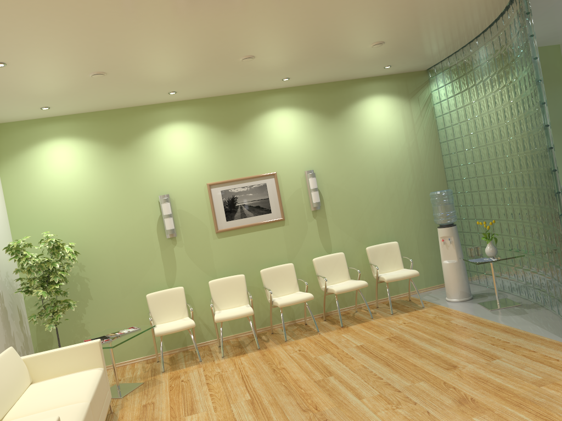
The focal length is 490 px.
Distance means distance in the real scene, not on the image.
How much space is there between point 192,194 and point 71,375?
2843 millimetres

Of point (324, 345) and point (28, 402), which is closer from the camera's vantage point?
point (28, 402)

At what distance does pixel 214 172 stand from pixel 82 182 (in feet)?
5.61

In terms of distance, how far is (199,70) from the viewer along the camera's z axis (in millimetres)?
5396

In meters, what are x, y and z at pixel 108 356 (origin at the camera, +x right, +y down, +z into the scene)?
(-2.25, 1.90, 6.35)

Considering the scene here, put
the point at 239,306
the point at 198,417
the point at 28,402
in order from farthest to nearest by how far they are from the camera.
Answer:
the point at 239,306
the point at 198,417
the point at 28,402

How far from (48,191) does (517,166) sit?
227 inches

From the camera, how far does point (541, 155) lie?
4810mm

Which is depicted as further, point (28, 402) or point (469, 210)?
point (469, 210)

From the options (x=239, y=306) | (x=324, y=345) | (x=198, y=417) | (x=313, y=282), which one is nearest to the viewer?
(x=198, y=417)

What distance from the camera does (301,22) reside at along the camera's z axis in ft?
14.7

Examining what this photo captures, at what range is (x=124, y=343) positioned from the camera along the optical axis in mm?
6400

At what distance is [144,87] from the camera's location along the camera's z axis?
5670 millimetres

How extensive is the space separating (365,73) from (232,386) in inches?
182

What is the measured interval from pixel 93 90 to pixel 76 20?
6.27 feet

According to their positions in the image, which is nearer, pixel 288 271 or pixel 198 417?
pixel 198 417

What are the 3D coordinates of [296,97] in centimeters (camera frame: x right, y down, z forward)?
(22, -164, 702)

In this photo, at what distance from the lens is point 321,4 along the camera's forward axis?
4.13 meters

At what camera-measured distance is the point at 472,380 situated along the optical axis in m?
4.08

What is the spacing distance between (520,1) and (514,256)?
2.85m

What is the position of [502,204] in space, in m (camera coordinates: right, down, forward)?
(2.84, -0.07, 6.24)

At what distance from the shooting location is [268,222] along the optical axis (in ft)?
22.5

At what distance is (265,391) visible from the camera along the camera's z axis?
4.66 m
